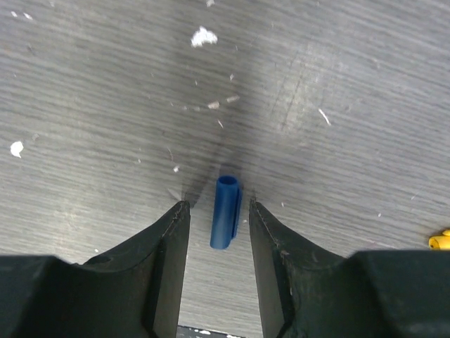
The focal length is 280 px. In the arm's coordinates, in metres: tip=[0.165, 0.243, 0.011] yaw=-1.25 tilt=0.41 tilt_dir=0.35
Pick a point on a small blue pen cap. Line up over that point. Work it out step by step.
Small blue pen cap: at (228, 193)
Where the gripper would land: (217, 205)
Gap right in the image ≈ 0.006 m
Gap up in the image ≈ 0.011 m
Image right, in the arm's axes = (cos(yaw), sin(yaw)) = (cos(-1.25), sin(-1.25)) = (0.315, -0.949)
Image up, in the arm's axes = (-sin(yaw), cos(yaw)) = (0.949, 0.315)
Move = gap right × image right + gap up × image up = 0.006 × (0.315, -0.949) + 0.011 × (0.949, 0.315) = (0.012, -0.002) m
New position = tip + move = (0.165, 0.243) + (0.012, -0.002) = (0.177, 0.241) m
Distance to move = √(0.012² + (-0.002)²) = 0.012 m
Lined up to begin with (within 0.02 m)? 0.012 < 0.02, so yes
